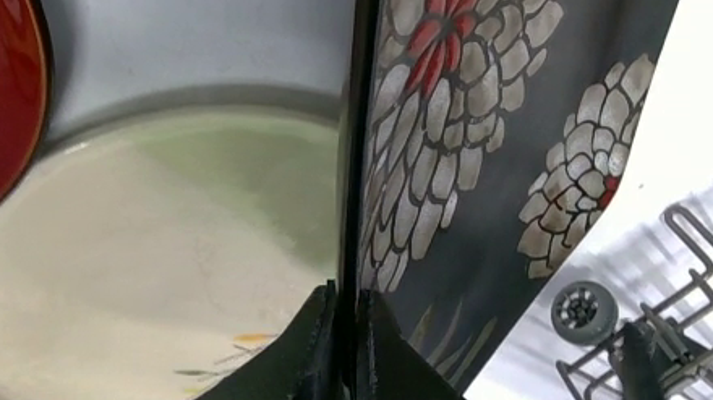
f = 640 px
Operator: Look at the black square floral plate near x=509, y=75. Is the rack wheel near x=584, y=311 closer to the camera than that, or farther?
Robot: farther
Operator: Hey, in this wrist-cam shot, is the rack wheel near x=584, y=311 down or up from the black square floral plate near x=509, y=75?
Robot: down
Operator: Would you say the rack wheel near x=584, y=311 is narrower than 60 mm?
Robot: yes
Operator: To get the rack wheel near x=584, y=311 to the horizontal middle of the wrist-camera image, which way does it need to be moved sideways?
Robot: left
